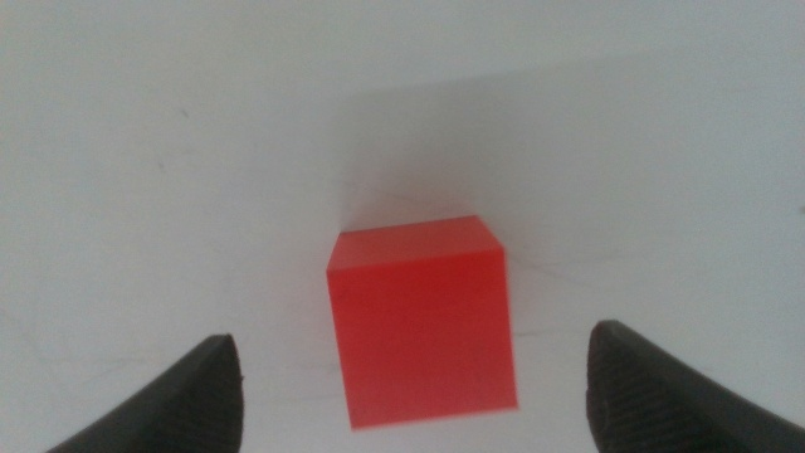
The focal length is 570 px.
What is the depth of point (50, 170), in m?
0.193
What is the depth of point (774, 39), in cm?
19.5
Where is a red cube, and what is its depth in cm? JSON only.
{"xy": [415, 274], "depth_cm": 13.5}
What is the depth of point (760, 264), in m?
0.210
